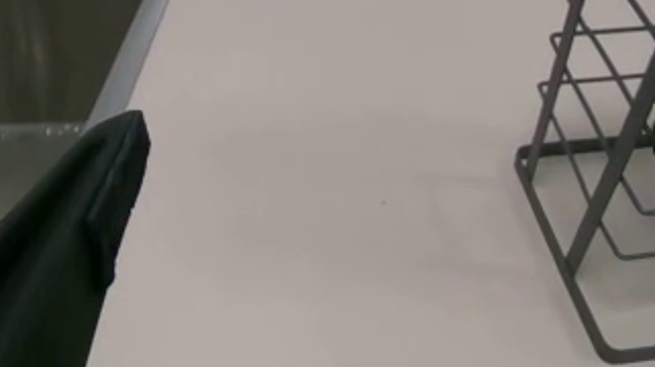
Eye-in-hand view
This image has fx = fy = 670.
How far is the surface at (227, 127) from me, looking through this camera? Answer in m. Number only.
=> 0.468
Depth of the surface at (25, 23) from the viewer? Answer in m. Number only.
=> 0.641
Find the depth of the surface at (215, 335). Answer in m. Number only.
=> 0.353
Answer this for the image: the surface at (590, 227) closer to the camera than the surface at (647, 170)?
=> yes
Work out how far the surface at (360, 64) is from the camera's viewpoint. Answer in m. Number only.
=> 0.513
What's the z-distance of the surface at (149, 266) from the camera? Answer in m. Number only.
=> 0.386
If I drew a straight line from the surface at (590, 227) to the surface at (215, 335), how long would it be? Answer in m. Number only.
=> 0.202
